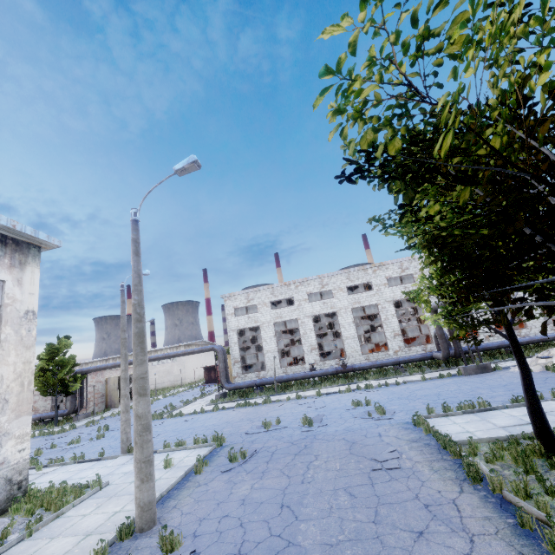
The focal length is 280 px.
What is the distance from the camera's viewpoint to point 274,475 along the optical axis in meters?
8.70

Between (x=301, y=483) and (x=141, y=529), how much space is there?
4.17 meters

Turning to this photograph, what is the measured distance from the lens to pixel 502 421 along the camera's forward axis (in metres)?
9.80

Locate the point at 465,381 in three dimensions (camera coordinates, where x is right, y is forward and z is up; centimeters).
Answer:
(1156, 1709, -644)

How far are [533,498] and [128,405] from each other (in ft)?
52.2

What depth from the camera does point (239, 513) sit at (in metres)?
6.91

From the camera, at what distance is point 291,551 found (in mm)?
5312

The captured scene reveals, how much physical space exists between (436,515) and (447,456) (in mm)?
2937

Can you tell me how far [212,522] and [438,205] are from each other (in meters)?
8.59

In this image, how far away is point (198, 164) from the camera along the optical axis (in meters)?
9.24

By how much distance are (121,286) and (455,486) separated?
1691cm

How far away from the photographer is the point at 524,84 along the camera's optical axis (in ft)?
11.2

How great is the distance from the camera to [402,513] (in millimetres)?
5863

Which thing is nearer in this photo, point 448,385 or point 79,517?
point 79,517

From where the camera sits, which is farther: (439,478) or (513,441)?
(513,441)

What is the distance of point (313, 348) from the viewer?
30.9 m

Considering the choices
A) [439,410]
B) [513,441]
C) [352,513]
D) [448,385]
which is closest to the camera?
[352,513]

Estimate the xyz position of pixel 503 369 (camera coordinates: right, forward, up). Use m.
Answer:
(15.28, 18.77, -6.25)

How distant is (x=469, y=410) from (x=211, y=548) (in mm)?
10724

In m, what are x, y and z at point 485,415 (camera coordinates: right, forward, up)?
(8.06, 10.77, -5.37)

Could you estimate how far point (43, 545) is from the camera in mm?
7012

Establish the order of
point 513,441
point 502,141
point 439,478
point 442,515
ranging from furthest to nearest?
point 513,441, point 439,478, point 442,515, point 502,141

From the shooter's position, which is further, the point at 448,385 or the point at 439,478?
the point at 448,385
